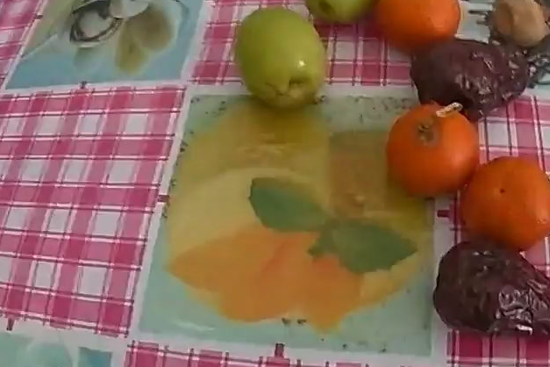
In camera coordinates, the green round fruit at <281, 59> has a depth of twenty-one centimetres.
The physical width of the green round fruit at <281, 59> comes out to four centimetres.
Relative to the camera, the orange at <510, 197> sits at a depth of eighteen centimetres.
